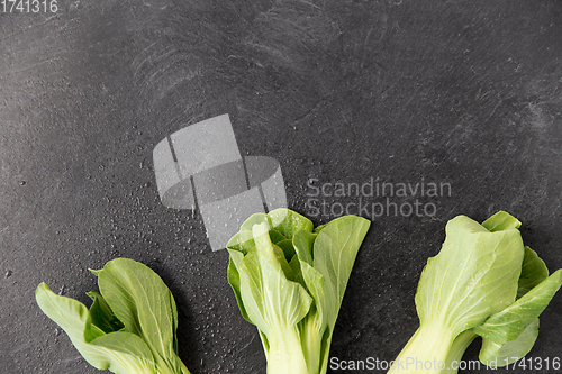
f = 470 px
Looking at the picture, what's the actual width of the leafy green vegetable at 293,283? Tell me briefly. Roughly 9.5 cm.
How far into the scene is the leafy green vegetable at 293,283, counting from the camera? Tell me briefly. It's roughly 36.9 cm from the lens.
